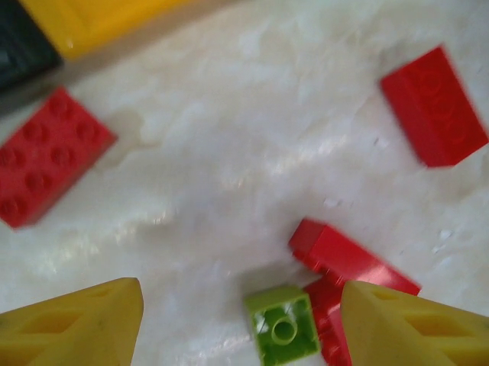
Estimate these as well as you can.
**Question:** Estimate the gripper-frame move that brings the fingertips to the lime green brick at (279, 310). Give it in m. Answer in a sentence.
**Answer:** In gripper coordinates, the offset from the fingertips to the lime green brick at (279, 310) is 0.020 meters to the right, 0.056 meters down and 0.043 meters forward.

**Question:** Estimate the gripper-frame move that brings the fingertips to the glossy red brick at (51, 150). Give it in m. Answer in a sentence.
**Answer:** In gripper coordinates, the offset from the fingertips to the glossy red brick at (51, 150) is 0.089 meters to the left, 0.026 meters up and 0.062 meters forward.

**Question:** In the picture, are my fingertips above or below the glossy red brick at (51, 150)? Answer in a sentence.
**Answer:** The fingertips appear below the glossy red brick at (51, 150) in the picture.

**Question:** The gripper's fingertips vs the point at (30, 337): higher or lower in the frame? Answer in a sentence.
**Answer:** The gripper's fingertips are higher in the frame.

